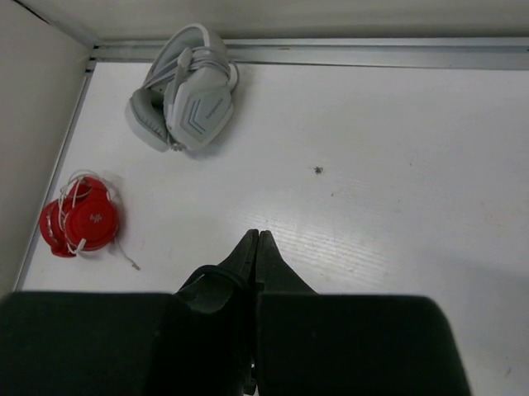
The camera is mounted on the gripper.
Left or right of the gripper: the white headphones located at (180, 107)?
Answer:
left
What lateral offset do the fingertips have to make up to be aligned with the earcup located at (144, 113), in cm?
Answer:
17.2 centimeters to the left
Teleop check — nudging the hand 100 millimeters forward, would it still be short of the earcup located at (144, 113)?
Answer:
yep
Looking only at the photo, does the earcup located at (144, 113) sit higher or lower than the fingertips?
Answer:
higher
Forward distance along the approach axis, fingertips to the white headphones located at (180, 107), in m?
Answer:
0.285 meters
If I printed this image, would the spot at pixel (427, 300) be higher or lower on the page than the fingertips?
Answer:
lower
